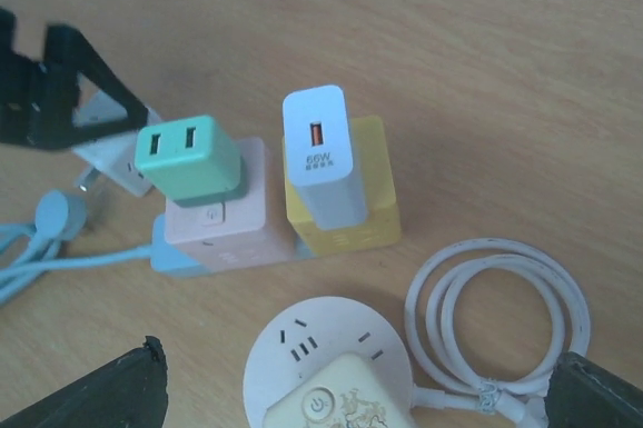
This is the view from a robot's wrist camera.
Input: Is the green adapter located at column 191, row 161 less than 86 millimetres wide? Reply YES or NO.
Output: YES
Input: Say right or left: which way should the green adapter located at column 191, row 161 move to be centred horizontally in this photo?
Output: right
Input: Horizontal direction for moving the white plug adapter located at column 319, row 329 to the green adapter located at column 191, row 161? (left/right)
Output: left
